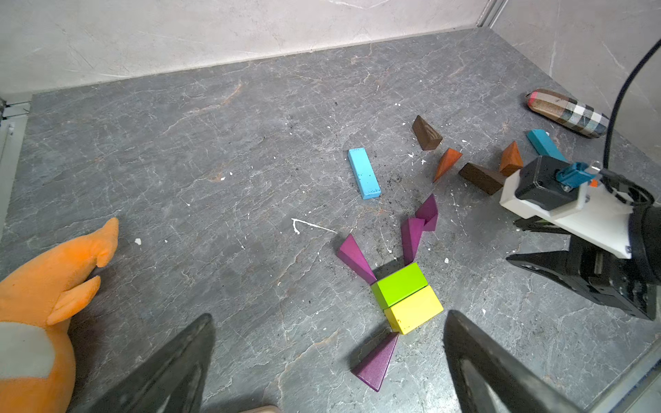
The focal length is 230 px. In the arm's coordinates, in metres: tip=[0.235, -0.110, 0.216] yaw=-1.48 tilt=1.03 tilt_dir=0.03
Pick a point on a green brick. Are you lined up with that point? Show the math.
Green brick: at (402, 283)
Where the gripper would land if it went straight down: (312, 343)
Gap right in the picture ≈ 0.107 m
Gap up in the picture ≈ 0.059 m
Picture right, in the arm's axes = (cos(yaw), sin(yaw)) = (cos(-1.48), sin(-1.48)) = (0.091, -0.996)
Picture up, in the arm's axes = (-sin(yaw), cos(yaw)) = (0.996, 0.091)
Move = gap right × picture right + gap up × picture up = 0.107 × (0.091, -0.996) + 0.059 × (0.996, 0.091) = (0.069, -0.101) m
Goal = tip + move = (0.235, -0.110) + (0.069, -0.101) = (0.304, -0.211) m
Distance to move = √(0.069² + (-0.101)²) = 0.122 m
Lined up (within 0.02 m)? 0.122 ≥ 0.02, so no
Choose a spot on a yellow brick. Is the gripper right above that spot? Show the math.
Yellow brick: at (418, 307)
Where the gripper would land if it went straight down: (312, 343)
Gap right in the picture ≈ 0.122 m
Gap up in the picture ≈ 0.033 m
Picture right, in the arm's axes = (cos(yaw), sin(yaw)) = (cos(-1.48), sin(-1.48)) = (0.091, -0.996)
Picture up, in the arm's axes = (-sin(yaw), cos(yaw)) = (0.996, 0.091)
Move = gap right × picture right + gap up × picture up = 0.122 × (0.091, -0.996) + 0.033 × (0.996, 0.091) = (0.044, -0.119) m
Goal = tip + move = (0.235, -0.110) + (0.044, -0.119) = (0.279, -0.229) m
Distance to move = √(0.044² + (-0.119)²) = 0.127 m
Lined up (within 0.02 m)? 0.127 ≥ 0.02, so no
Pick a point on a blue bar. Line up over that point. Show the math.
Blue bar: at (368, 185)
Where the gripper would land if it went straight down: (312, 343)
Gap right in the picture ≈ 0.080 m
Gap up in the picture ≈ 0.200 m
Picture right, in the arm's axes = (cos(yaw), sin(yaw)) = (cos(-1.48), sin(-1.48)) = (0.091, -0.996)
Picture up, in the arm's axes = (-sin(yaw), cos(yaw)) = (0.996, 0.091)
Move = gap right × picture right + gap up × picture up = 0.080 × (0.091, -0.996) + 0.200 × (0.996, 0.091) = (0.206, -0.061) m
Goal = tip + move = (0.235, -0.110) + (0.206, -0.061) = (0.441, -0.171) m
Distance to move = √(0.206² + (-0.061)²) = 0.215 m
Lined up before moving (within 0.02 m)? 0.215 ≥ 0.02, so no
